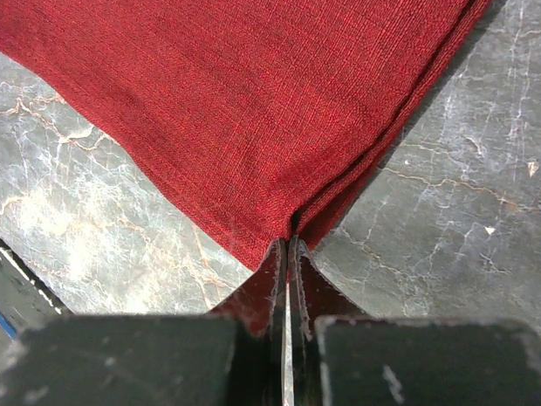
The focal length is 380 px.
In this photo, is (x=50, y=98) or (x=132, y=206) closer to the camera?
(x=132, y=206)

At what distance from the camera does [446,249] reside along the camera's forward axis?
133mm

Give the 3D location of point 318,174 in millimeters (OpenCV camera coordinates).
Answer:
(19, -11, 147)

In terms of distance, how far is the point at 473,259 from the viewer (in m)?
0.129

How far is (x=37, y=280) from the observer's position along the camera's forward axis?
28.4 cm

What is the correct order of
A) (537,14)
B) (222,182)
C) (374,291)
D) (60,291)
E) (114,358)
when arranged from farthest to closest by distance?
(60,291), (222,182), (374,291), (537,14), (114,358)

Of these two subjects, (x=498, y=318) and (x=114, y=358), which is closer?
(x=114, y=358)

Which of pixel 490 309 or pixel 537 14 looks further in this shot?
pixel 490 309

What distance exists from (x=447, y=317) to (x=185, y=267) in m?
0.130

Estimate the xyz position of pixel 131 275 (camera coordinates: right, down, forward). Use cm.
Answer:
(-8.2, 4.3, 22.7)

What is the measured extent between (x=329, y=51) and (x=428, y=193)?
64 millimetres

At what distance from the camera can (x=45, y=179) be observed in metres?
0.255

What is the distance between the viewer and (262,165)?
161 mm

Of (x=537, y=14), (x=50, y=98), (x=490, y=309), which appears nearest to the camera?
(x=537, y=14)

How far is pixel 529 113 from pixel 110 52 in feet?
0.616

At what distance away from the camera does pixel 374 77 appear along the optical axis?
0.433 ft

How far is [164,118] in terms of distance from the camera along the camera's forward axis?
0.185 meters

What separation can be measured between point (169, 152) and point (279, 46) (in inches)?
2.92

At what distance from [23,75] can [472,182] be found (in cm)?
26.8

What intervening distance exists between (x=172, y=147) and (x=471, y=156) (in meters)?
0.131

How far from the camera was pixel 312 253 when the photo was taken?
16.2cm

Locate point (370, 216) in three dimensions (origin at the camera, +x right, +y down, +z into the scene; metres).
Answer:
(0.039, 0.005, 0.146)

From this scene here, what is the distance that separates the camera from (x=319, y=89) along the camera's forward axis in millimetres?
143
